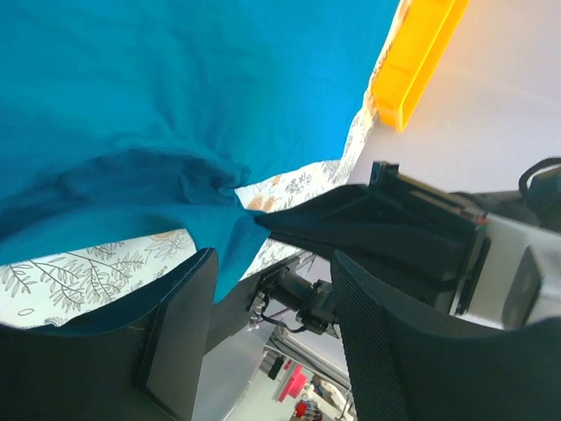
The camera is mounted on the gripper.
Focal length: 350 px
Q1. How far to the left or right of where the gripper is pointing is the fabric at (145, 109)?
A1. Left by 6.8 centimetres.

Q2. How far ahead along the tool axis is the fabric at (145, 109) from the TCP?
A2. 7.8 centimetres.

